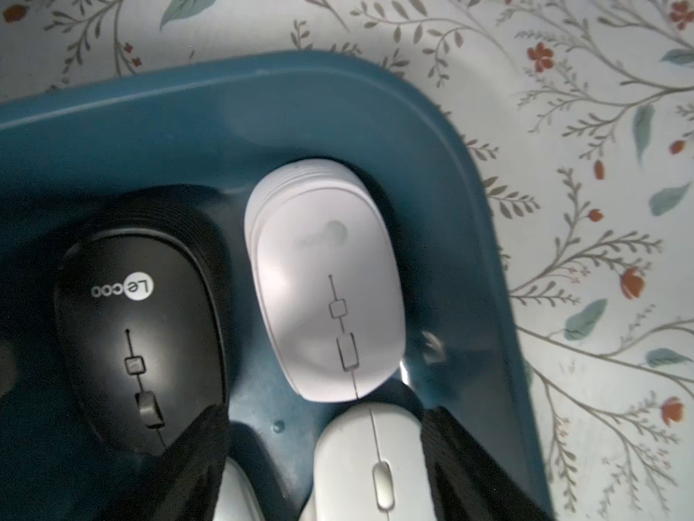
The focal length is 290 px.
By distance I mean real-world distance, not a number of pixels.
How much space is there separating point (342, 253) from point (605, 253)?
15.8cm

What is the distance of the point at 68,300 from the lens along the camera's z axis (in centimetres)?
9.9

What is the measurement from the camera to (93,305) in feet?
0.327

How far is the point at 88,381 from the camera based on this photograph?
103mm

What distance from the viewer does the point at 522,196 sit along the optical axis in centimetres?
16.2

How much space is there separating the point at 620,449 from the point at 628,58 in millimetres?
204

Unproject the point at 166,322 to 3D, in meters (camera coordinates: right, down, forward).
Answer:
(-0.067, 0.021, 0.104)

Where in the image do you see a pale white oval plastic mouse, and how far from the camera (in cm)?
(372, 470), 12.6 cm

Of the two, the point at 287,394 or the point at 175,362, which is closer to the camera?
the point at 175,362

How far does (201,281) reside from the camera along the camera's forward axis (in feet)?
0.348

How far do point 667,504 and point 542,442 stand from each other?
8.8cm

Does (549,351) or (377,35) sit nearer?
(377,35)

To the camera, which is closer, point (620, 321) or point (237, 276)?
point (237, 276)

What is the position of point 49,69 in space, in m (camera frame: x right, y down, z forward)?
(-0.134, -0.080, 0.121)

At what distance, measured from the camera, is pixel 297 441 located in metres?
0.142

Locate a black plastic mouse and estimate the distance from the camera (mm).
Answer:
[138, 325], 102 mm

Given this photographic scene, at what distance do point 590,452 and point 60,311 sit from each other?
10.38 inches

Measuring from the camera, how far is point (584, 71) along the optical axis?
166 mm

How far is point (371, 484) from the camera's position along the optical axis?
12.5 cm
